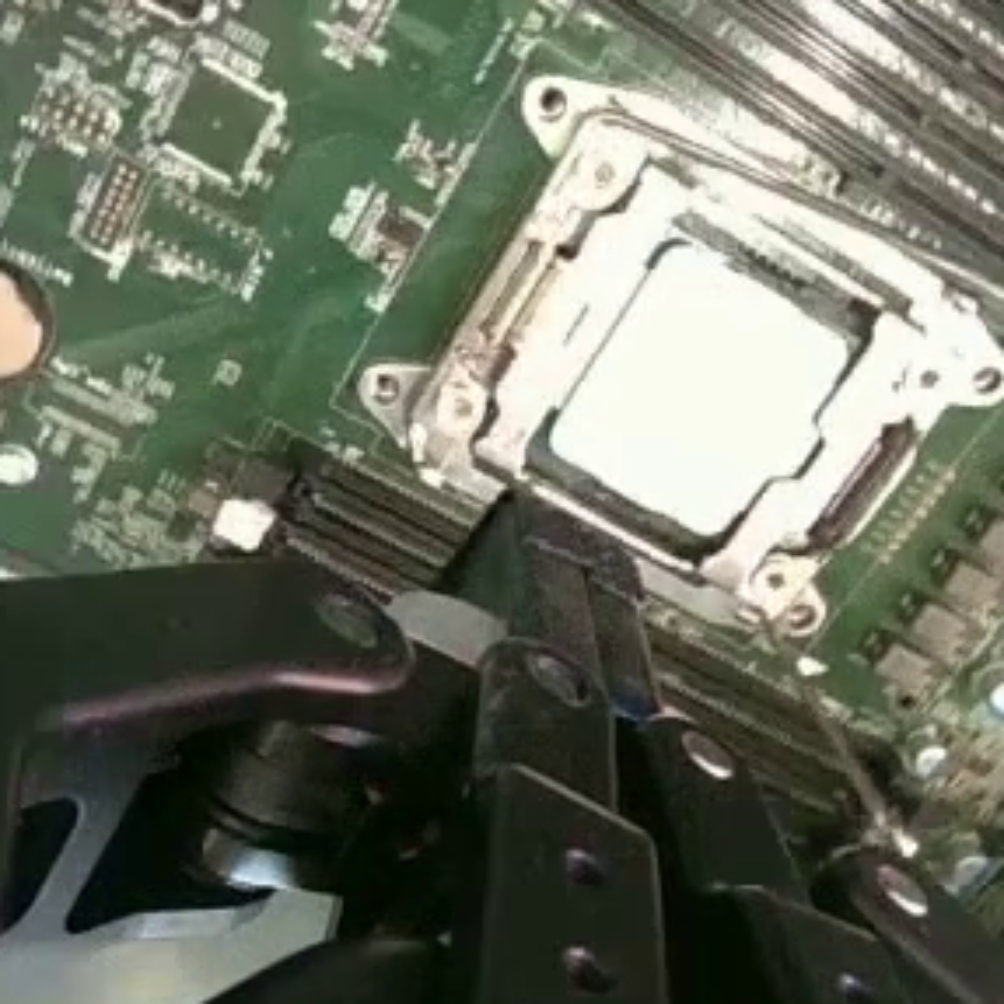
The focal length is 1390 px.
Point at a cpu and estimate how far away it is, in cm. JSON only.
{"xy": [711, 390], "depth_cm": 24.6}
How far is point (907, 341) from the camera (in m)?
0.242
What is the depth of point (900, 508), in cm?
26.7
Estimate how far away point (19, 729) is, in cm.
8.5
